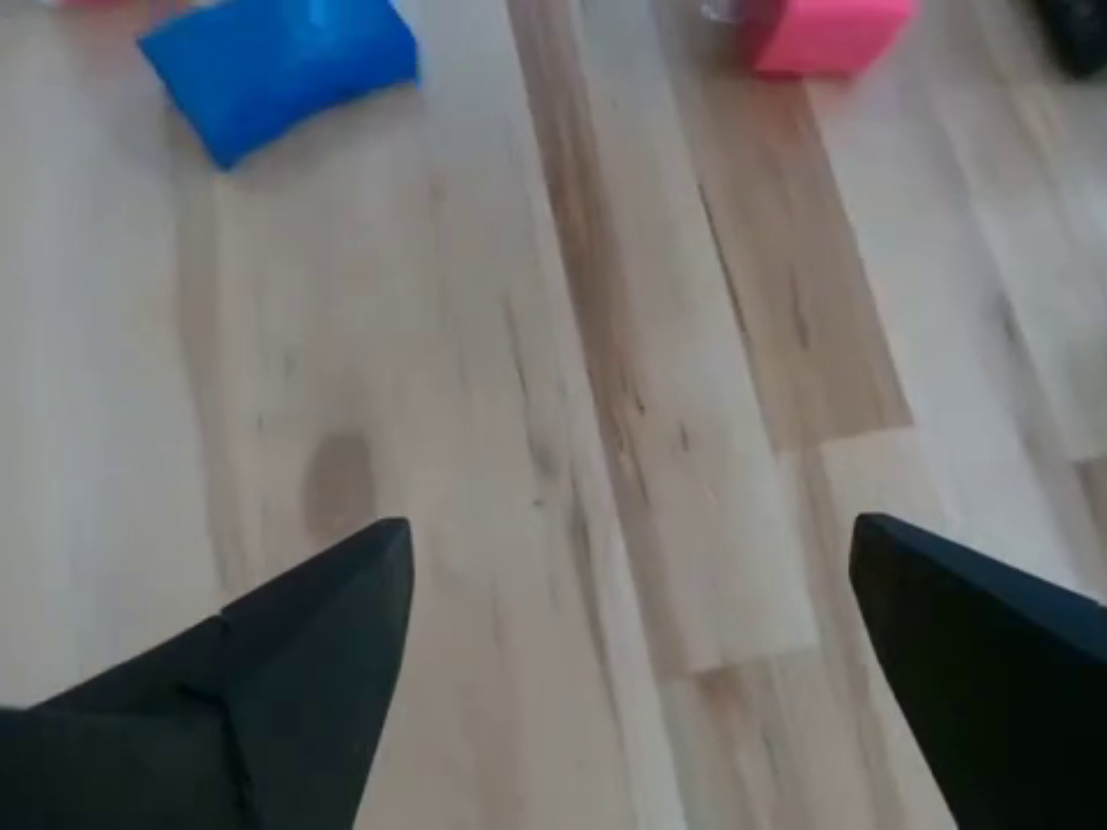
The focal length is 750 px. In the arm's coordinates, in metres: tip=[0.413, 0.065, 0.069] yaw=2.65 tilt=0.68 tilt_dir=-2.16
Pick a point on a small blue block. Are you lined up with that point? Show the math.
Small blue block: at (264, 61)
Going straight down, the gripper lands at: (593, 593)
Error right in the picture ≈ -0.088 m
Error up in the picture ≈ 0.130 m
Picture right, in the arm's axes = (cos(yaw), sin(yaw)) = (cos(2.65), sin(2.65)) = (-0.882, 0.472)
Picture up, in the arm's axes = (-sin(yaw), cos(yaw)) = (-0.472, -0.882)
Move = error right · picture right + error up · picture up = -0.088 · (-0.882, 0.472) + 0.130 · (-0.472, -0.882) = (0.016, -0.156) m
Goal = tip + move = (0.413, 0.065) + (0.016, -0.156) = (0.429, -0.091) m
Length of the move = √(0.016² + (-0.156)²) = 0.157 m
Lined up (within 0.02 m)? 0.157 ≥ 0.02, so no
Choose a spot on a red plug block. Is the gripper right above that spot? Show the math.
Red plug block: at (806, 35)
Going straight down, the gripper lands at: (593, 593)
Error right in the picture ≈ 0.059 m
Error up in the picture ≈ 0.155 m
Picture right, in the arm's axes = (cos(yaw), sin(yaw)) = (cos(2.65), sin(2.65)) = (-0.882, 0.472)
Picture up, in the arm's axes = (-sin(yaw), cos(yaw)) = (-0.472, -0.882)
Move = error right · picture right + error up · picture up = 0.059 · (-0.882, 0.472) + 0.155 · (-0.472, -0.882) = (-0.125, -0.109) m
Goal = tip + move = (0.413, 0.065) + (-0.125, -0.109) = (0.288, -0.044) m
Length of the move = √((-0.125)² + (-0.109)²) = 0.166 m
Lined up (within 0.02 m)? 0.166 ≥ 0.02, so no
